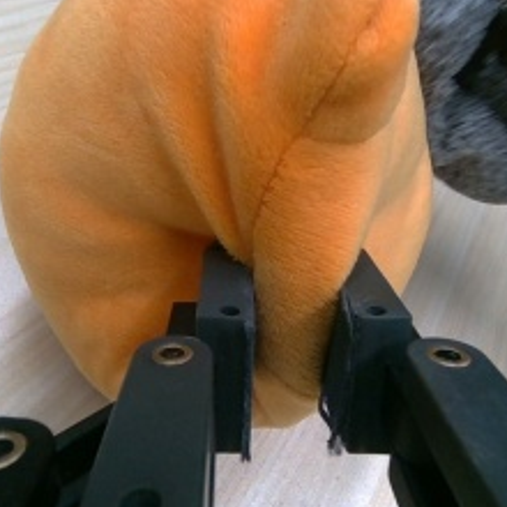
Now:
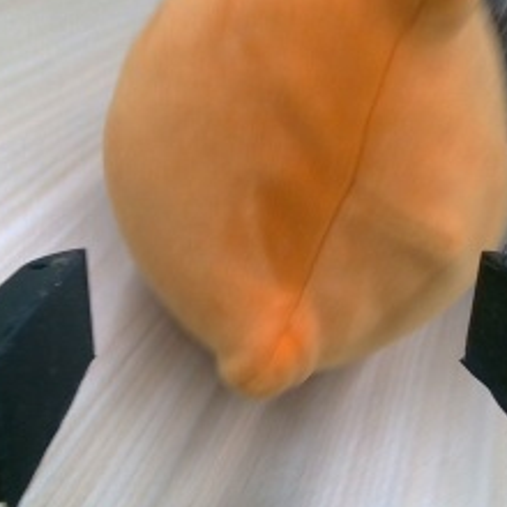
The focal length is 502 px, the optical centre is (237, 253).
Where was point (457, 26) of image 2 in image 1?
moved
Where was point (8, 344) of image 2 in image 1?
on the gripper
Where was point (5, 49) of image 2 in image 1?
out of view
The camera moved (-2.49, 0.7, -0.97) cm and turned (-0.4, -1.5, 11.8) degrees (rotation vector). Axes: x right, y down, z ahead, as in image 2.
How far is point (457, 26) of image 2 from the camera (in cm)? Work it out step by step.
Match in image 1: it moved, so can't triangulate
Estimated depth: about 9.6 cm
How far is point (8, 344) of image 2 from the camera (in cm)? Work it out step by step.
Match in image 1: it moves with the camera, so can't triangulate
Estimated depth: about 6.6 cm
